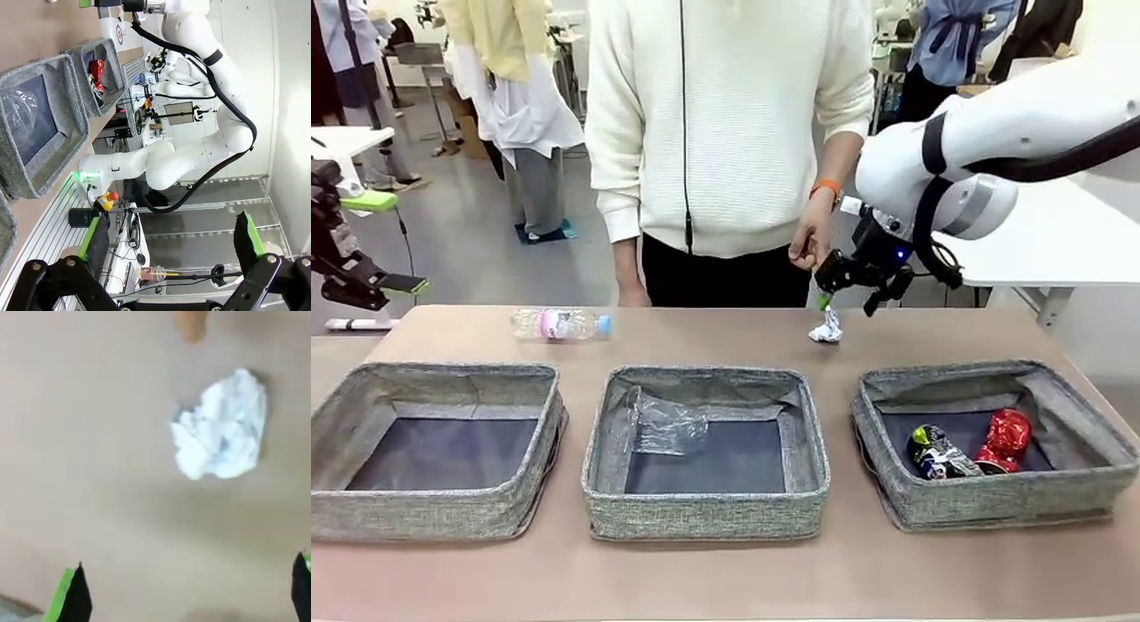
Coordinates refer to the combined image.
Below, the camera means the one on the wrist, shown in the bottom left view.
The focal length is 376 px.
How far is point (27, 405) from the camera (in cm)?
25.1
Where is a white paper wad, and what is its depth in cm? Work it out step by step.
Pixel: (222, 427)
Edge pixels: (169, 425), (266, 422)
Apparent size = √((266 - 169)² + (425 - 422)²) = 97 px
True size ≈ 5.4 cm
Depth = focal length · true size / apparent size = 376 · 5.4 / 97 = 20.9 cm
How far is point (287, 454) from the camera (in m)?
0.212
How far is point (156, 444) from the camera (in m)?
0.232
